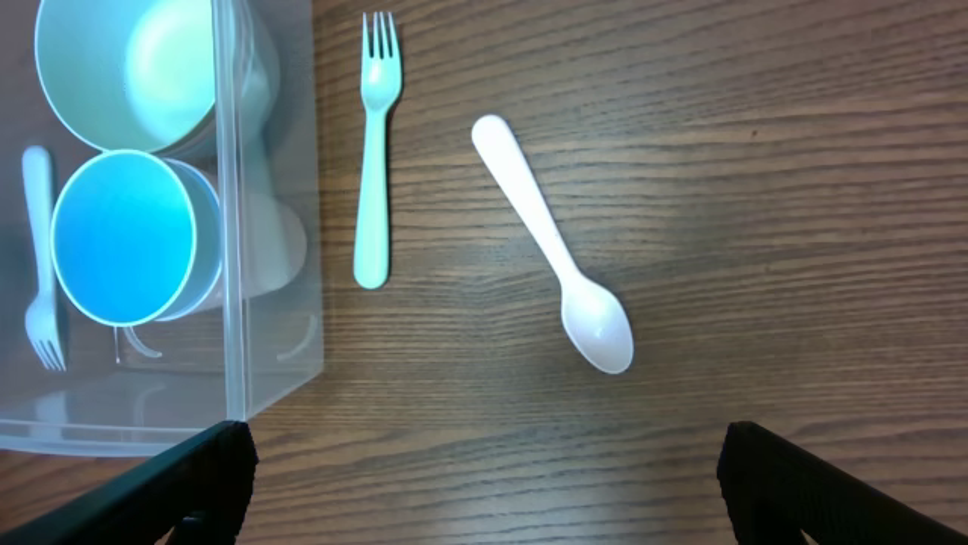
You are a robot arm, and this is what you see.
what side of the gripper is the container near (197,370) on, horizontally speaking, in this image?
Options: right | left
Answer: left
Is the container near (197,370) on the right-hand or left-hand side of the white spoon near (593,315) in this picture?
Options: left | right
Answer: left
